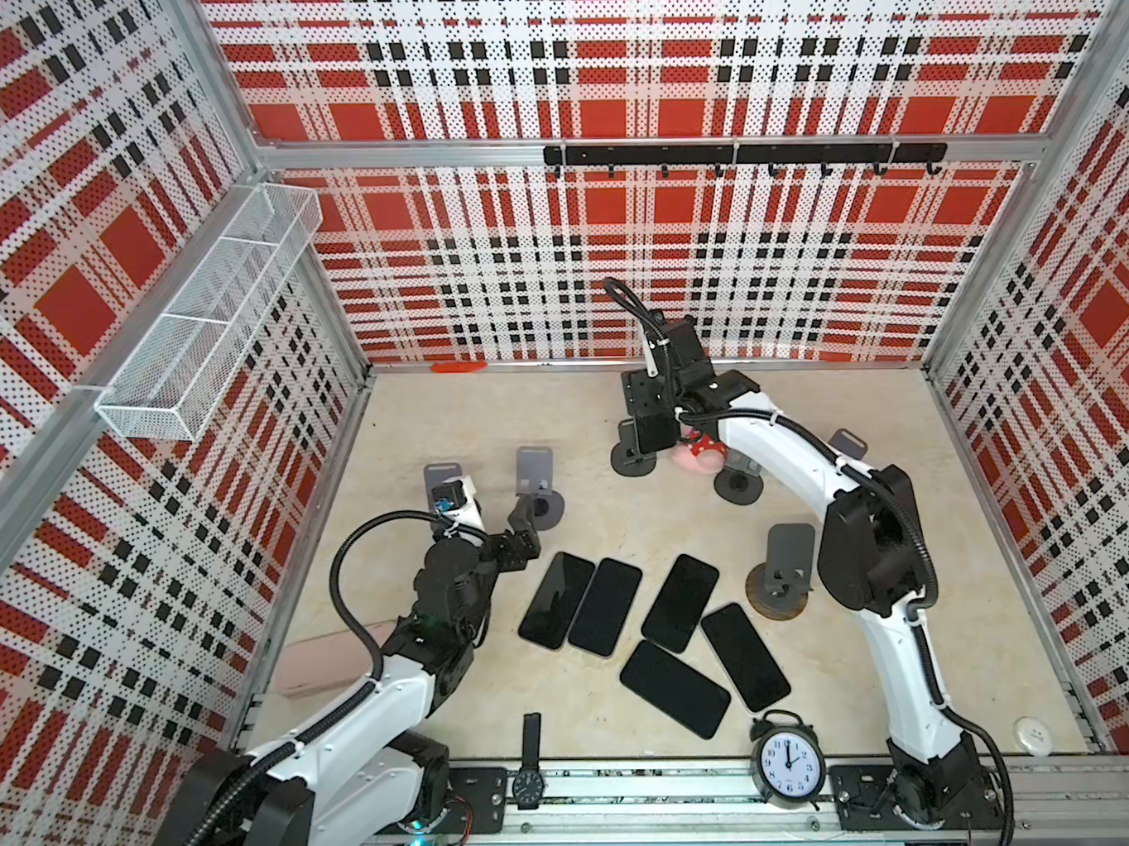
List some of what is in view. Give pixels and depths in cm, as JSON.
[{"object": "white round puck", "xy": [1030, 732], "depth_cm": 79.3}, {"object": "white wire basket", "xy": [168, 384], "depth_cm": 69.5}, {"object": "black alarm clock", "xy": [786, 760], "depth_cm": 75.6}, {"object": "black wristwatch", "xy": [529, 782], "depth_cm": 76.0}, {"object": "black hook rail", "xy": [609, 156], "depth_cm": 89.4}]
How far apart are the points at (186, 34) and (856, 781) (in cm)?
126.5
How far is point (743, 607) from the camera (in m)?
0.905
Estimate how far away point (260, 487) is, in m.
0.949
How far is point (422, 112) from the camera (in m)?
0.882
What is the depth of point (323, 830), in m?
0.498
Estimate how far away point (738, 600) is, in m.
0.920
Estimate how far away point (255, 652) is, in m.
0.917
